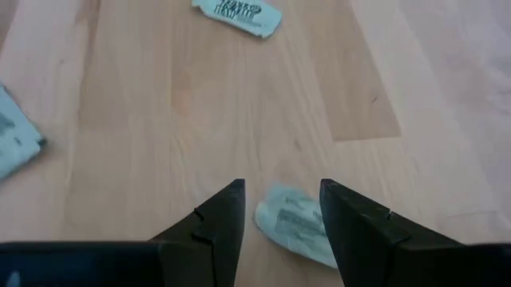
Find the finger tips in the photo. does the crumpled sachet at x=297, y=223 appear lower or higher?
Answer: lower
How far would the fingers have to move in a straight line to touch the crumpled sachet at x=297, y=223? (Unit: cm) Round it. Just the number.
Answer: 3
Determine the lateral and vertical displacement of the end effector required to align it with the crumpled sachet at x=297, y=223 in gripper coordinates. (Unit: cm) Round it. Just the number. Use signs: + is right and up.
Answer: (1, -3)
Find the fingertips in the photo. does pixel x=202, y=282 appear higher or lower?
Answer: lower
